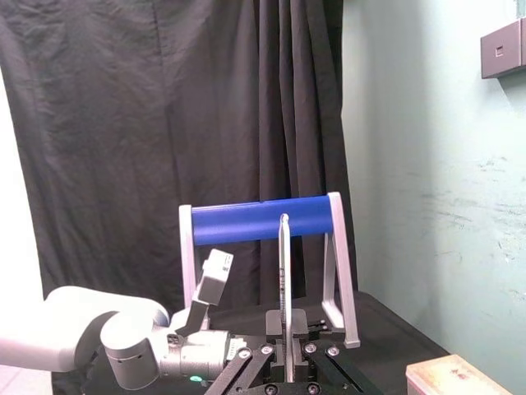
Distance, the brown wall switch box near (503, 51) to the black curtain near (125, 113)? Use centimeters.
121.5cm
